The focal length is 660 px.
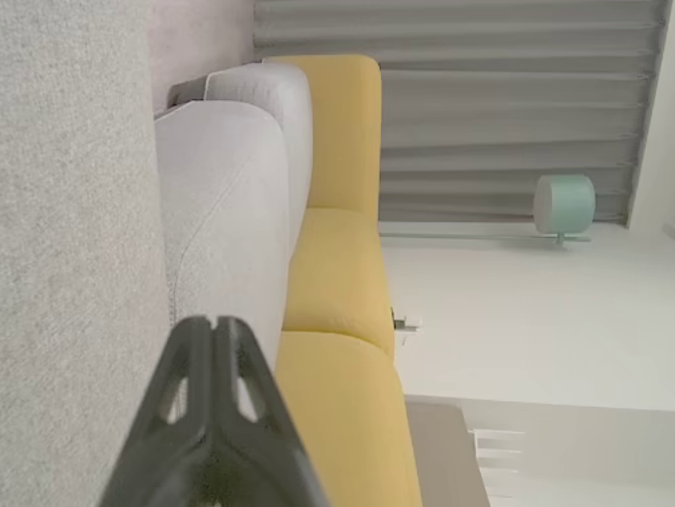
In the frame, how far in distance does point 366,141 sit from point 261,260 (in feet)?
6.73

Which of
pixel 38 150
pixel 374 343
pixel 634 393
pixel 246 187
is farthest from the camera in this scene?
pixel 634 393

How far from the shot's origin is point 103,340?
274 millimetres

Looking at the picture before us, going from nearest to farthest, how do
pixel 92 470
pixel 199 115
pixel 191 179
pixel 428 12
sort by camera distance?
pixel 92 470, pixel 191 179, pixel 199 115, pixel 428 12

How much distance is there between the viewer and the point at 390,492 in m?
1.22

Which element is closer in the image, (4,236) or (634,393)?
(4,236)

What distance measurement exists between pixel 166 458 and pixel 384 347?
1.82m

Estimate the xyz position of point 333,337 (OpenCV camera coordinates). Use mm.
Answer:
(-15, 227, 1777)

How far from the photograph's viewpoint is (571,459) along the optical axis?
2.16 m

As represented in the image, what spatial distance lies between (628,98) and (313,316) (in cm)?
264.3

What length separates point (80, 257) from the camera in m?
0.25

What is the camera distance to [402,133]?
3783 mm

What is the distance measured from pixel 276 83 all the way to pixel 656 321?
5.921ft

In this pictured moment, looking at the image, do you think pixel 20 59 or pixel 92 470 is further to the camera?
pixel 92 470

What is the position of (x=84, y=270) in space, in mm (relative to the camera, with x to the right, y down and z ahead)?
(-103, 7, 253)

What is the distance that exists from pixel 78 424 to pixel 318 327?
1601 millimetres

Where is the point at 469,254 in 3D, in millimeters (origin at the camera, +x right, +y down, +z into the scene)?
(634, 10, 3411)

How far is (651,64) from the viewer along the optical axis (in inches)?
145.67

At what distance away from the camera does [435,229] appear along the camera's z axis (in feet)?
12.45

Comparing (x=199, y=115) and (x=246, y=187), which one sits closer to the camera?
(x=246, y=187)

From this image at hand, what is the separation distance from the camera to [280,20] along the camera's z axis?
3.56m

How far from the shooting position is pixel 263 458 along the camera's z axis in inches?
2.84

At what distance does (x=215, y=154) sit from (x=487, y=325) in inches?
72.82
